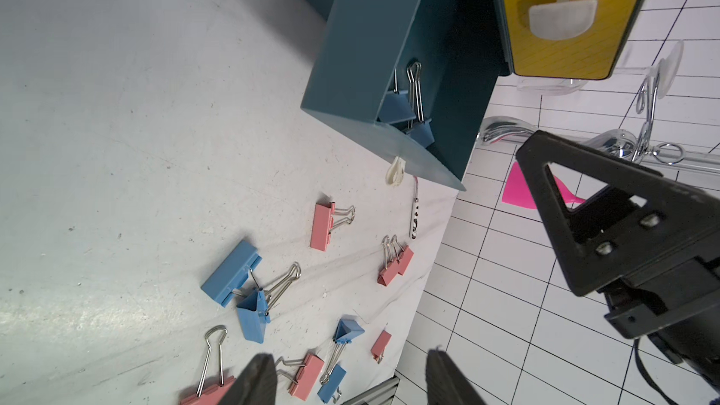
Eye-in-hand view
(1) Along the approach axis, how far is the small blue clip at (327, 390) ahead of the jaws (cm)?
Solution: 22.1
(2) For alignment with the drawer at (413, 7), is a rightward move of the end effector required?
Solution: Yep.
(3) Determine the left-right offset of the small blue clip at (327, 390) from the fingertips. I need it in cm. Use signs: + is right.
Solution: -2.5
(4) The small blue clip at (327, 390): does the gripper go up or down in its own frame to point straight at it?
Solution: down
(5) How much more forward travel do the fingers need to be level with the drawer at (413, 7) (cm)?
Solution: 10.6
